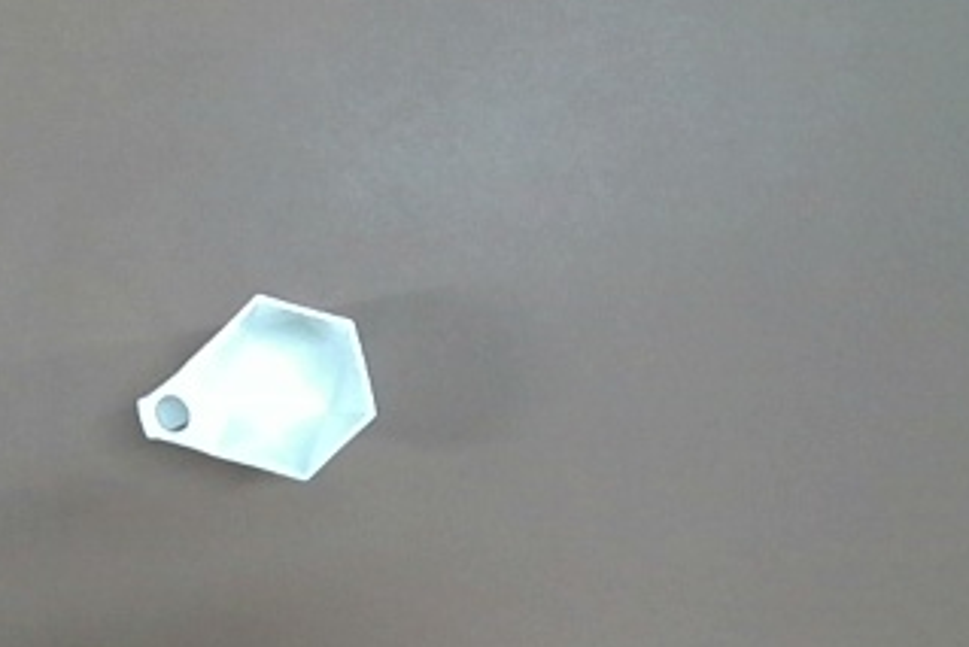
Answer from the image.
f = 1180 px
Question: 2 inches of clearance, enough for the cup?
a: Yes
b: No
Answer: b

